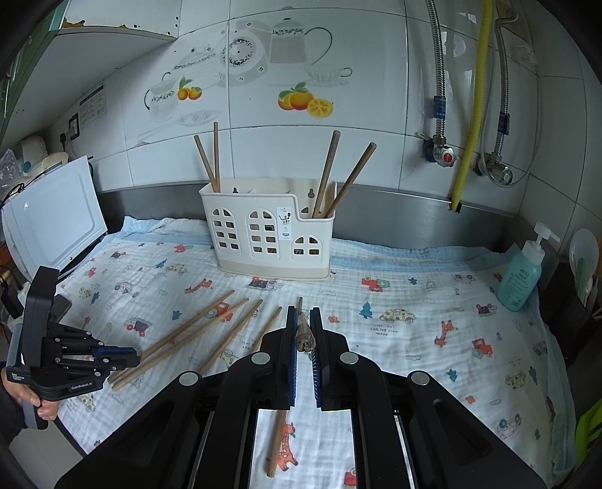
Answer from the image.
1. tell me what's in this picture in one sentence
a black gripper reaches over a cloth with colorful little prints where some wooden sticks are lying, with a white basket holding more sticks, a pump bottle and a tiled wall behind.
2. Measured from the camera, is the cream holder at column 271, row 233 farther than the surface at column 148, row 269? Write 1 for yes and 0 for no.
0
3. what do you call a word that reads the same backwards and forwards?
a palindrome
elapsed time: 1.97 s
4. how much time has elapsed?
1.97 s have elapsed.
5. The surface at column 277, row 287: more than 700 mm from the lens or not? Write 1 for yes and 0 for no.
0
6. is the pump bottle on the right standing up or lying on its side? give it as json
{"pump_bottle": "standing up"}
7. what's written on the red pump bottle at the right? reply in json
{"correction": "the pump bottle is teal with a white pump top, not red", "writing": "too small to read"}
